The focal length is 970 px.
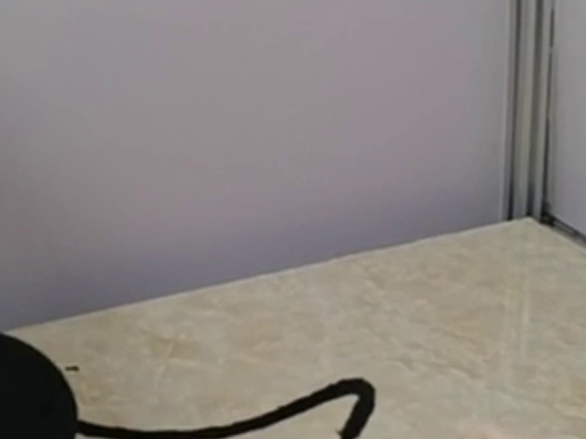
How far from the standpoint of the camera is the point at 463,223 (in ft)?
3.30

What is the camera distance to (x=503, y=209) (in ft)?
3.34

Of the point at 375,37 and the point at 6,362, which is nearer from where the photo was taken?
the point at 6,362

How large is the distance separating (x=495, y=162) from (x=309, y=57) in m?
0.25

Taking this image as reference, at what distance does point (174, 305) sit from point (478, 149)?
1.202 feet

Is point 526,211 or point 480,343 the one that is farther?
point 526,211

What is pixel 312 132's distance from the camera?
89.5 centimetres

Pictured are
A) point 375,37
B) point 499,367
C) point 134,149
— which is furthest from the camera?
point 375,37

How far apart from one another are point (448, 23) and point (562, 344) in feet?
1.16

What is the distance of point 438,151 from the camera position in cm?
96.2

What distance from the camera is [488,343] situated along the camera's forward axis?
0.73 meters

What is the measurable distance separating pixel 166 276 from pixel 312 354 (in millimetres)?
209

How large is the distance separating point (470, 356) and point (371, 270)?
172mm

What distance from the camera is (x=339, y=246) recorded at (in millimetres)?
946

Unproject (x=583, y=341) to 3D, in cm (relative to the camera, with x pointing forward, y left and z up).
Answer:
(71.9, -22.2, -9.2)

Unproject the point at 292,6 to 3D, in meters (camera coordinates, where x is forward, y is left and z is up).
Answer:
(0.848, 0.001, 0.187)

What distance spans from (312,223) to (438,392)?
30.0cm

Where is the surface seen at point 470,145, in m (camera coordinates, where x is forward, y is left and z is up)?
(0.978, -0.180, 0.076)

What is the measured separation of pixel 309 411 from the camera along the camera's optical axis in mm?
648

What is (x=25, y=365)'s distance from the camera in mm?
311

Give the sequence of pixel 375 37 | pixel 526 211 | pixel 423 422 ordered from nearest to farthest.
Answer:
pixel 423 422, pixel 375 37, pixel 526 211

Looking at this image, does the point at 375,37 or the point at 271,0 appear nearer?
the point at 271,0

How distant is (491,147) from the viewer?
989 millimetres
